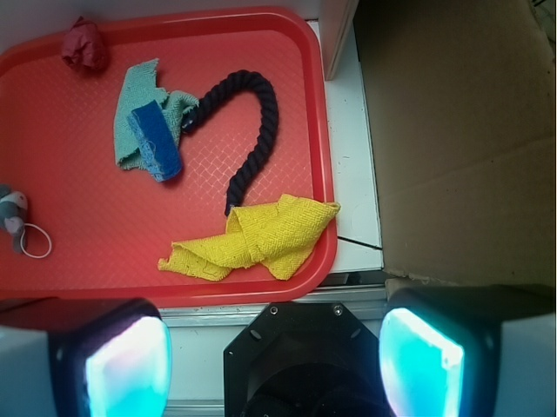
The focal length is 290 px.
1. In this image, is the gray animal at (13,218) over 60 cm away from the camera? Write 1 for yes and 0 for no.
0
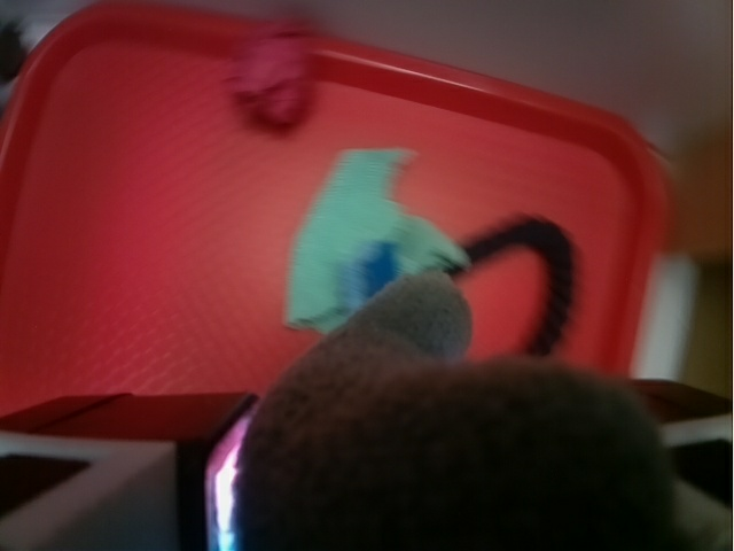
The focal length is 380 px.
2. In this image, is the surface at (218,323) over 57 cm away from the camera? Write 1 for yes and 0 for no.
0
